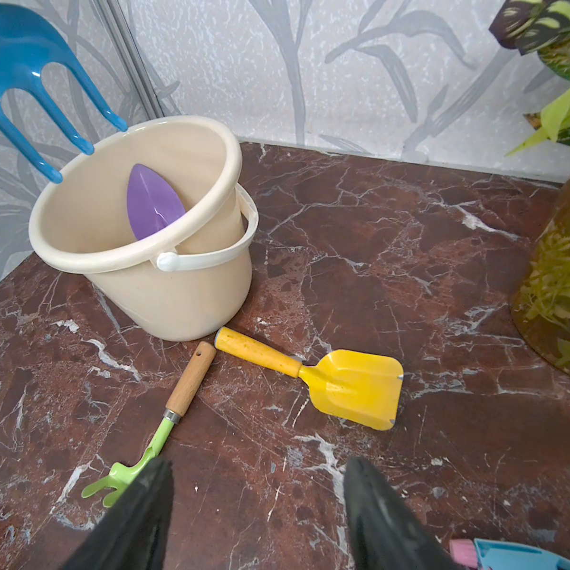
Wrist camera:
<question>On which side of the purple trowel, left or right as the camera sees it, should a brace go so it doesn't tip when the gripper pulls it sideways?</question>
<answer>right</answer>
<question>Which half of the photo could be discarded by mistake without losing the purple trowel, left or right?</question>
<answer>right</answer>
